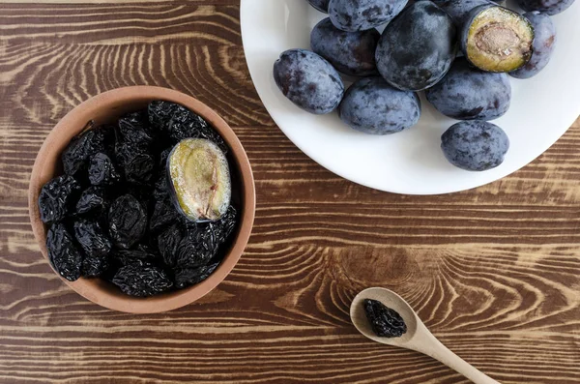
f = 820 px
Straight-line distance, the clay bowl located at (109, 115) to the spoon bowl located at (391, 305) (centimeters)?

about 20.0 centimeters

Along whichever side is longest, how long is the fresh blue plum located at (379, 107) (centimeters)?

about 4.2 centimeters

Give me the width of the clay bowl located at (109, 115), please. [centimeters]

about 11.7 centimeters

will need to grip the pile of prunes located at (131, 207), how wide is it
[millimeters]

about 100 millimeters

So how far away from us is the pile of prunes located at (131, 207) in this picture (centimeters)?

about 42.0 centimeters

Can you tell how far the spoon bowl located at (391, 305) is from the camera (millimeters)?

about 493 millimeters

